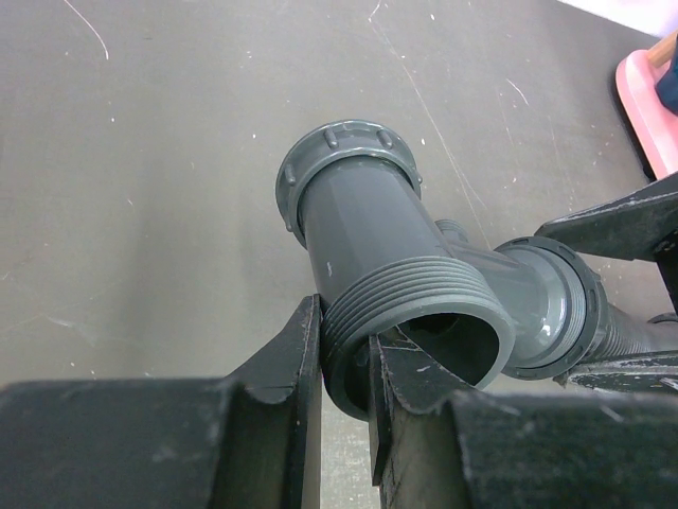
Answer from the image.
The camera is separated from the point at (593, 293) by 18 cm.
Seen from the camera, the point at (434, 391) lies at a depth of 7 cm.
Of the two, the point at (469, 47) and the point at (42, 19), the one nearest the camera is the point at (42, 19).
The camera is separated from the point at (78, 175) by 28 cm.
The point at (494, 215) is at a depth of 42 cm.
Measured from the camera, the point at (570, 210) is 46 cm away.
